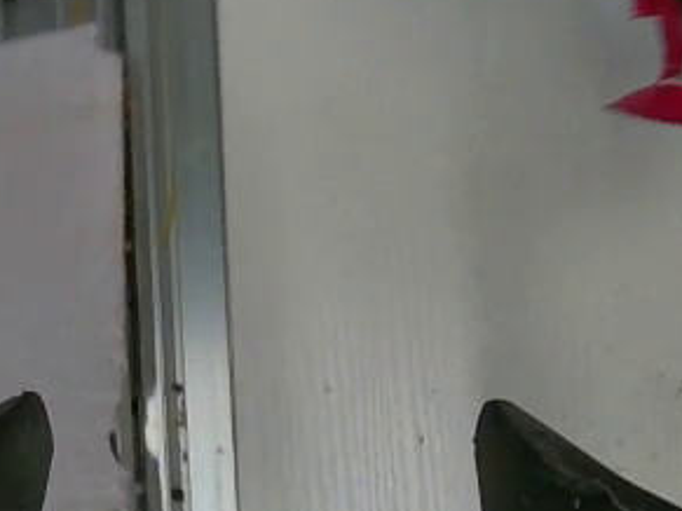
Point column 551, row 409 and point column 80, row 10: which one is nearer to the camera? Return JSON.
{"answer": "point column 551, row 409"}
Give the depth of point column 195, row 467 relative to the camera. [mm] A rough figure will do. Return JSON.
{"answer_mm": 341}
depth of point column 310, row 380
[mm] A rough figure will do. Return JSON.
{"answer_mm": 331}
